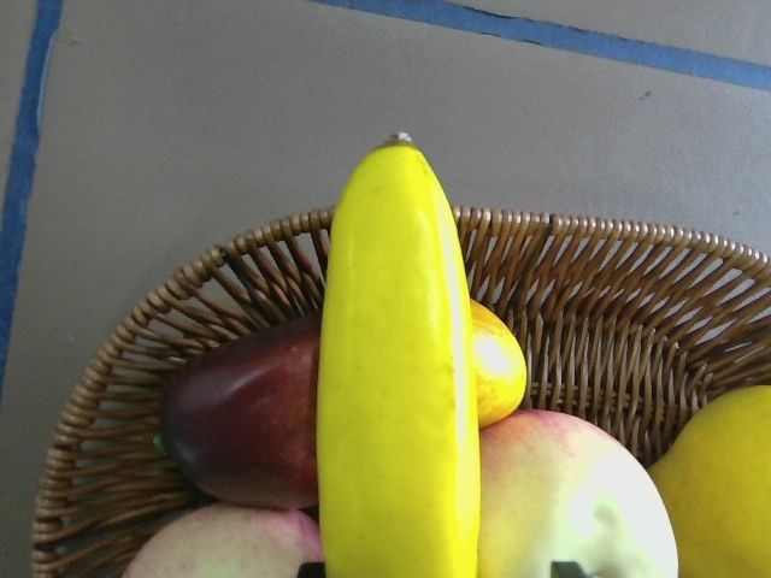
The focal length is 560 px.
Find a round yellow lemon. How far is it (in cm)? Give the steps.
Pixel: (501, 370)
Edges: (496, 315), (504, 417)
Size in pixels = √((504 − 496)² + (417 − 315)²) = 102 px
True size ≈ 3.4 cm
Depth = focal length × true size ÷ size in pixels = 560 × 3.4 ÷ 102 = 18.7 cm
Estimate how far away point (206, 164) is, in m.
0.222
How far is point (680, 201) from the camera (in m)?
0.239
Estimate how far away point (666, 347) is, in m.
0.232
